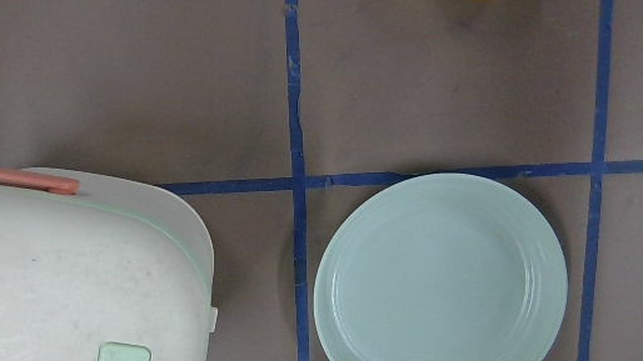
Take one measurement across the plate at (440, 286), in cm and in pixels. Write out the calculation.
Actual span ≈ 20.3 cm
Opposite edges: (314, 294), (566, 294)
Span in the image = 566 - 314 = 252 px
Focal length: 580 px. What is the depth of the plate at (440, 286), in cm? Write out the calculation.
Distance = focal length * actual span / span in the image = 580 * 20.3 / 252 = 46.7 cm
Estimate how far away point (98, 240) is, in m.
0.29
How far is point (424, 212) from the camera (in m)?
0.46
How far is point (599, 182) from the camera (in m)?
0.46
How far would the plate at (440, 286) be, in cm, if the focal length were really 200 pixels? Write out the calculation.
Distance = focal length * actual span / span in the image = 200 * 20.3 / 252 = 16.1 cm
